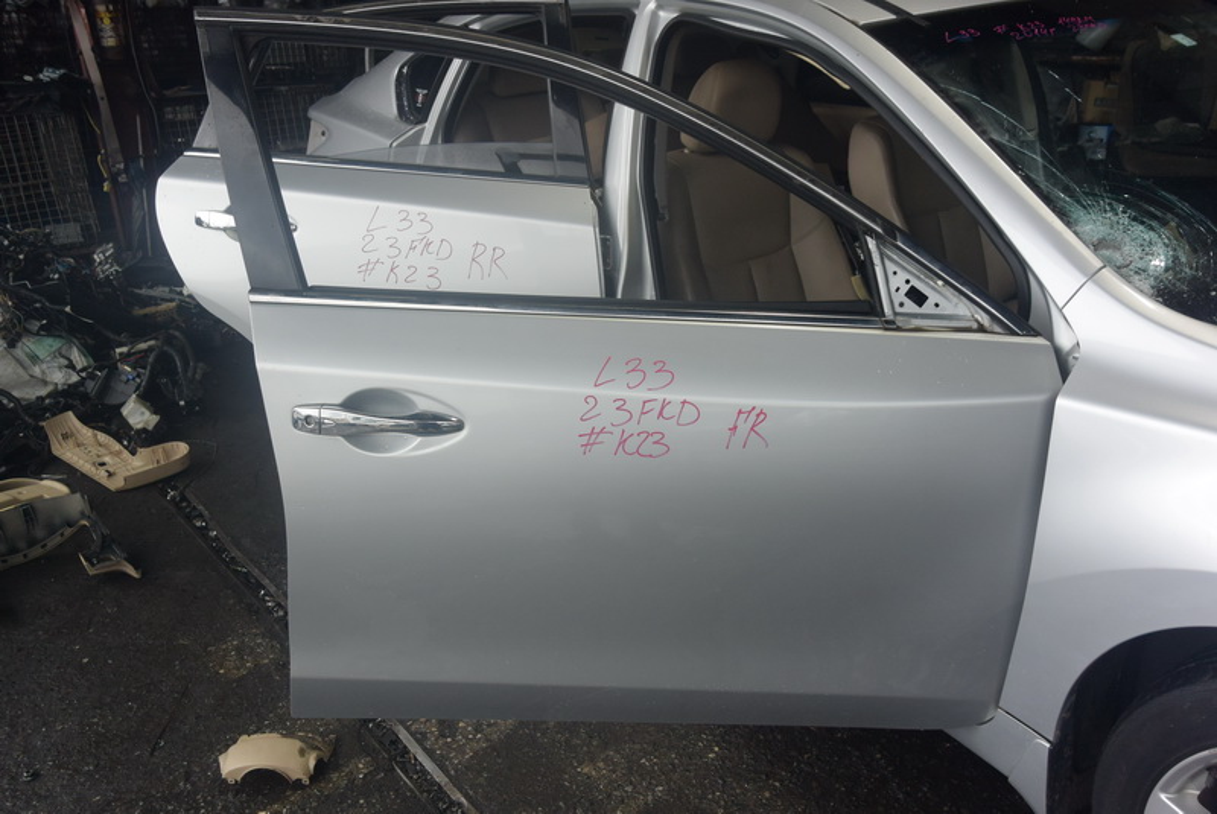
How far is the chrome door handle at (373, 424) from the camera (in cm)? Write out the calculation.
Endpoints: (292, 420), (463, 421)
True size ≈ 23.5 cm
Apparent size = √((463 − 292)² + (421 − 420)²) = 171 px
Focal length ≈ 1080 px
Distance from the camera = focal length × true size / apparent size = 1080 × 23.5 / 171 = 148.4 cm
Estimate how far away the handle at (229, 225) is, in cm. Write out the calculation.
Endpoints: (194, 222), (295, 222)
True size ≈ 22.5 cm
Apparent size = 295 − 194 = 101 px
Distance from the camera = focal length × true size / apparent size = 1080 × 22.5 / 101 = 240.6 cm
